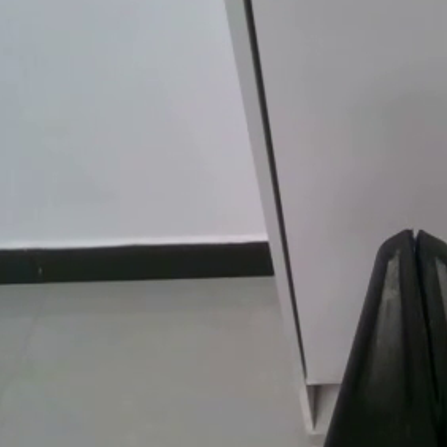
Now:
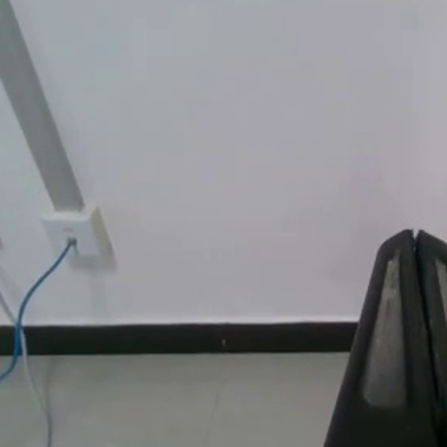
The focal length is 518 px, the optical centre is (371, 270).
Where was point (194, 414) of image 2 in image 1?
out of view
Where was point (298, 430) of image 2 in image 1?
[109, 375]
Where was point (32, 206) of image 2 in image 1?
out of view
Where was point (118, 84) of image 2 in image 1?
out of view
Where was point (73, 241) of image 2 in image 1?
out of view
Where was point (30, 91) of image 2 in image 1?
out of view
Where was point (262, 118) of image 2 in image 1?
out of view
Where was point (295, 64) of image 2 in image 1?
out of view
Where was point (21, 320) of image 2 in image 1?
out of view
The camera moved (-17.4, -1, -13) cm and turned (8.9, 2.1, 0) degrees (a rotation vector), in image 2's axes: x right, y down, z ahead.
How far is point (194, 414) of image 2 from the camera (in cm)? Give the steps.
Same point in image 1: out of view, so can't triangulate
Estimated depth: about 57.4 cm
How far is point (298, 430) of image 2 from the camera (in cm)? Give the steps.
Same point in image 1: (109, 375)
Lens distortion: small
Corrected for the turn = (109, 375) rotated by (-8.9, -2.1, 0) degrees = (72, 465)
Shift in x = 72 - 298 = -226 px
Pixels from centre = 72 - 371 = -299 px
Depth = (focal length * move right - pixels from centre * move ahead) / shift = (518 * (-17.4) - (-299) * (-13)) / (-226) = (-9013.2 - 3887) / (-226) = -12900.2 / (-226) = 57.1 cm
